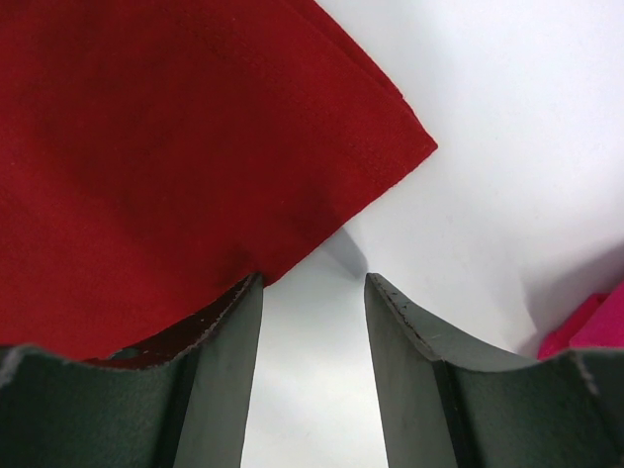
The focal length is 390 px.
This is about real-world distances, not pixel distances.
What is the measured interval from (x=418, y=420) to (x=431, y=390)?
0.041ft

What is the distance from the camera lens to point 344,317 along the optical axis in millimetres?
161

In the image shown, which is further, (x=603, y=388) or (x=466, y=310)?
(x=466, y=310)

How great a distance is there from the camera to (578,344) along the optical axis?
5.76 inches

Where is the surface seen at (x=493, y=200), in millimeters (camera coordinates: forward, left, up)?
(144, -68, 13)

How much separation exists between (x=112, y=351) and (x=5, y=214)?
0.07 metres

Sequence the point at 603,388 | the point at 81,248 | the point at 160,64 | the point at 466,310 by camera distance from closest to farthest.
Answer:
the point at 603,388 → the point at 160,64 → the point at 81,248 → the point at 466,310

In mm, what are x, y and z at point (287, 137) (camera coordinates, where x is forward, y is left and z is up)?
(130, 8, 32)

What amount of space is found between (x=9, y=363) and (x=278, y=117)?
107 mm

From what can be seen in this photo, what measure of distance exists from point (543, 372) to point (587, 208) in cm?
14.0

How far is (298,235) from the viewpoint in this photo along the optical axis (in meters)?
0.14

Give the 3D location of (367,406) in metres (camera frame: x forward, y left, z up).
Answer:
(0.182, -0.026, -0.082)

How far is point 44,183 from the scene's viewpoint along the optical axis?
13.1cm

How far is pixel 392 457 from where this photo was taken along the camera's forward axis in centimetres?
10.0

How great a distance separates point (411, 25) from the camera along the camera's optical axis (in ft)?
0.39

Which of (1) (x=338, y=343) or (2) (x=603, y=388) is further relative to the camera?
(1) (x=338, y=343)

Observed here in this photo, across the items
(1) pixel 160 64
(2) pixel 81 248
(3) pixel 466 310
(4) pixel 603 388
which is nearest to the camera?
(4) pixel 603 388

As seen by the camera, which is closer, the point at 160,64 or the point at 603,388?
the point at 603,388

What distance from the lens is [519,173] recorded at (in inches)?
5.54

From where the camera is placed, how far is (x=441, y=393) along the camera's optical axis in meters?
0.06

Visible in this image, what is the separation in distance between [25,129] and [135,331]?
0.08 meters

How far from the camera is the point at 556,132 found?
0.14m
